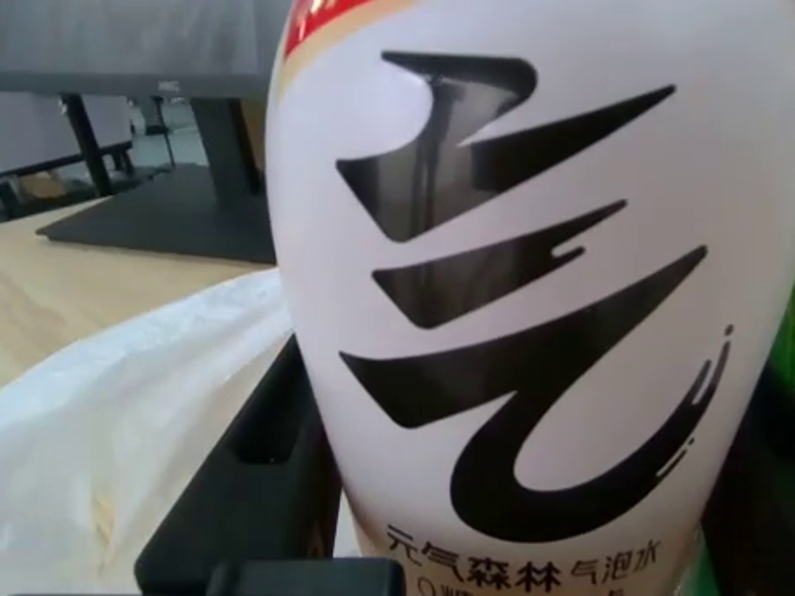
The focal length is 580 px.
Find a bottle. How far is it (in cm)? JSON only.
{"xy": [546, 155], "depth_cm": 5.2}
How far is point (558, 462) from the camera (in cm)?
6.8
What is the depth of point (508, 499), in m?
0.071
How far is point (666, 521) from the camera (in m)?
0.078
